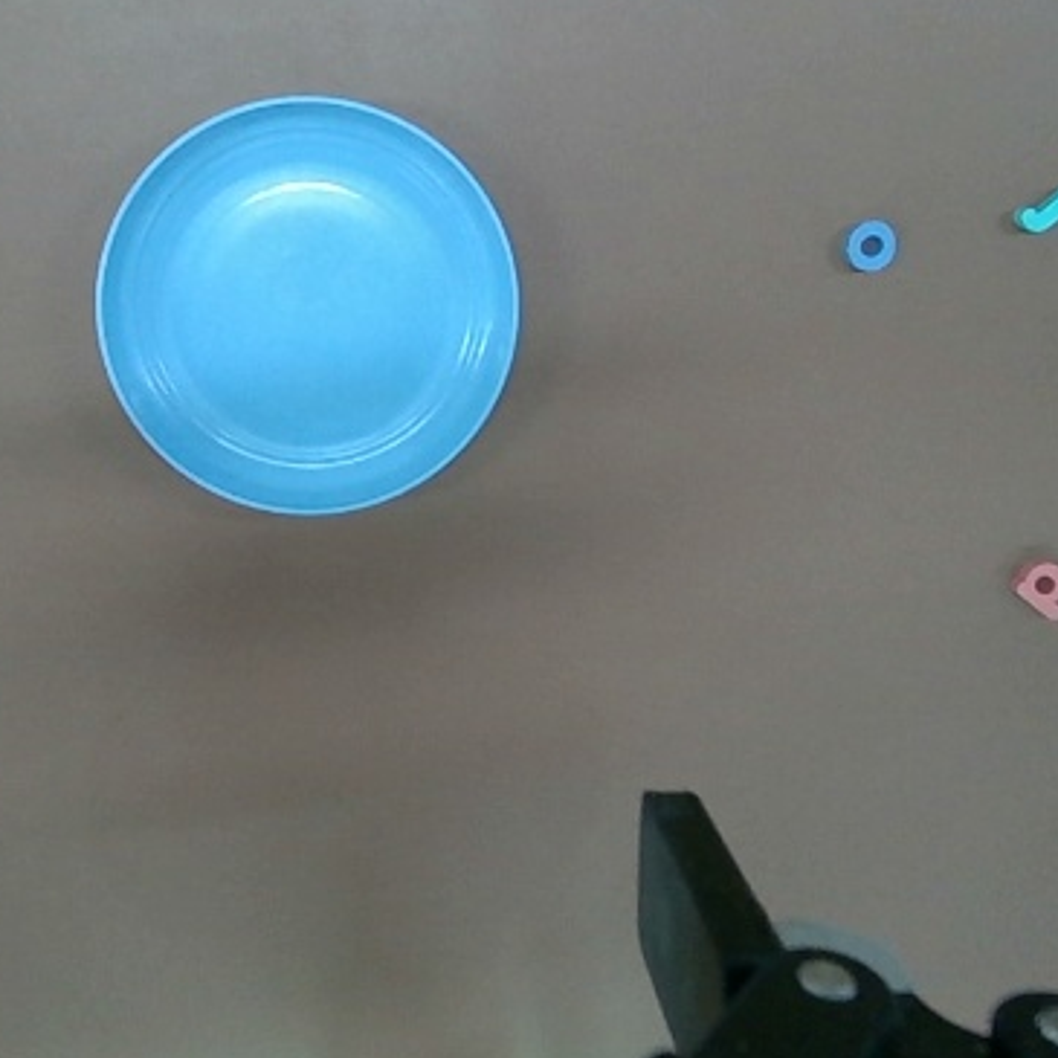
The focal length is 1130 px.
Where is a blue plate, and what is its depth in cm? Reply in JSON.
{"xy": [305, 279], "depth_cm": 54.2}
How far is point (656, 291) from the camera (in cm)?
55.9
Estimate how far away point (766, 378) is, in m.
0.57
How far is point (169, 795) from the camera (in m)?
0.60
